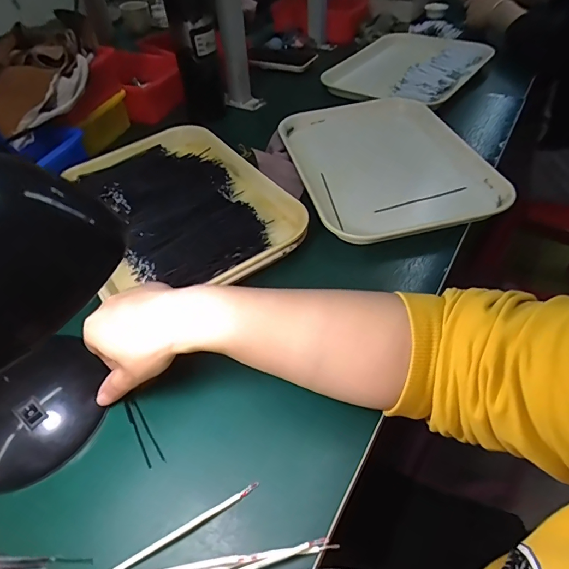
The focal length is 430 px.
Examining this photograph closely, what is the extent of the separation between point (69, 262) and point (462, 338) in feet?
0.72

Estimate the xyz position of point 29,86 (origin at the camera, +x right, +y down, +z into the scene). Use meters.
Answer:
(-0.334, -0.261, 0.566)

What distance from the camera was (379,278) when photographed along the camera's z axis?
45.2 centimetres

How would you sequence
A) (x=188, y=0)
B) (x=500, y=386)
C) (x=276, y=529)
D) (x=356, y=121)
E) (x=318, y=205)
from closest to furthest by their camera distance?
(x=500, y=386), (x=276, y=529), (x=318, y=205), (x=188, y=0), (x=356, y=121)

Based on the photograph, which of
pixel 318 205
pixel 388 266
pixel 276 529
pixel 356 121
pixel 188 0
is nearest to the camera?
pixel 276 529

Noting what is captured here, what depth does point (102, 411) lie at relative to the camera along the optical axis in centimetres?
35.1

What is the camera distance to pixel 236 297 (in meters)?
0.30

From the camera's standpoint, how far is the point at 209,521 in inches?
11.45

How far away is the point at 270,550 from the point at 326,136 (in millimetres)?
563

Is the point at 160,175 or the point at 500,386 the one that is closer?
the point at 500,386

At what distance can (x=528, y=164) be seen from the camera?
3.345 feet

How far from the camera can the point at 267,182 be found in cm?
52.3

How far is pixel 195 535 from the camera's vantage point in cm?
28.5

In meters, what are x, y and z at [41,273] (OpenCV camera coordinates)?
(-0.103, -0.005, 0.182)

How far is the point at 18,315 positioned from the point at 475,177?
21.09 inches

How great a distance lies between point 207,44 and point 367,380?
0.56 m

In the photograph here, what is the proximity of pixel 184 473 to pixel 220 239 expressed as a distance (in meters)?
0.24

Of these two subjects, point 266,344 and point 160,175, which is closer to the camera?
point 266,344

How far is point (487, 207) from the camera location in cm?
49.7

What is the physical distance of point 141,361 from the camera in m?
0.30

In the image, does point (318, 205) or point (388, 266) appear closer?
point (388, 266)

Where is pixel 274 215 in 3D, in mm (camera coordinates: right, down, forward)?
(-11, -82, 513)

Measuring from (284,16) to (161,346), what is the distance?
1.06 metres
